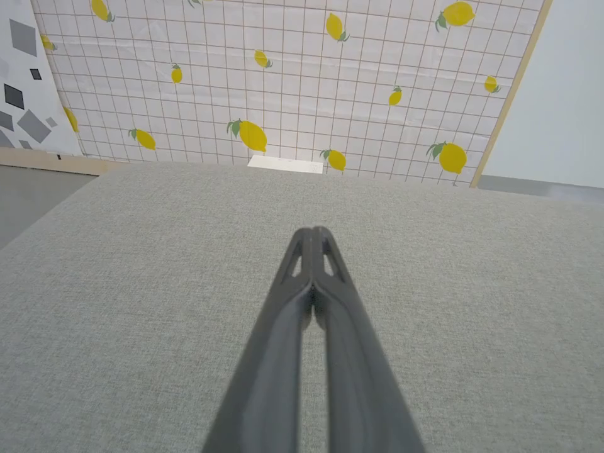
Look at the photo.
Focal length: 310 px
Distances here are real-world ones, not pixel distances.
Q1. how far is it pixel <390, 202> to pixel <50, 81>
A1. Approx. 41.4 in.

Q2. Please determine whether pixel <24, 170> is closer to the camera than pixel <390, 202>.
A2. No.

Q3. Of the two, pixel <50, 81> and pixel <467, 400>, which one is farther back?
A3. Pixel <50, 81>.

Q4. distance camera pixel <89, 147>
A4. Approx. 38.9 in.

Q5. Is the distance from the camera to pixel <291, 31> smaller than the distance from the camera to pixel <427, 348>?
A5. No.

